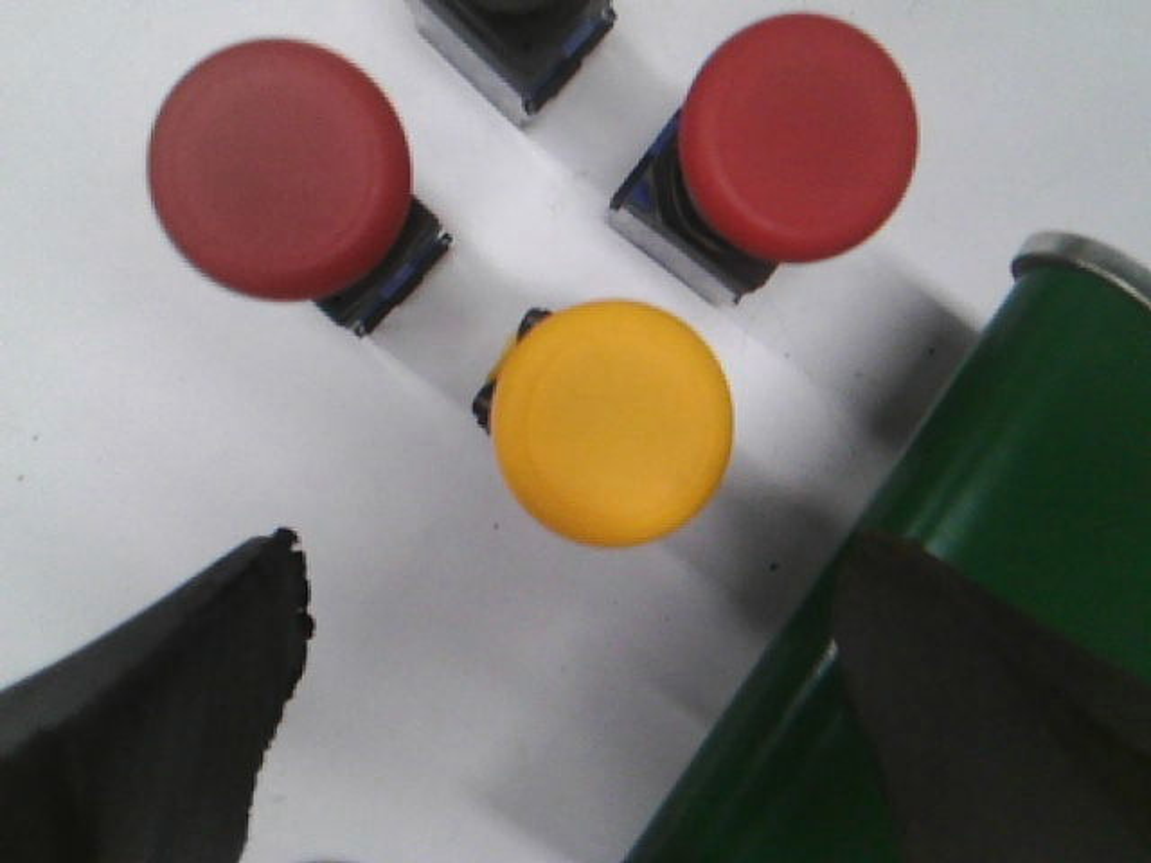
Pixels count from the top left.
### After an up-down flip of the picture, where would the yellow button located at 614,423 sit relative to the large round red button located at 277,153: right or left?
Right

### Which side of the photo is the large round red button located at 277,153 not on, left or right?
Right

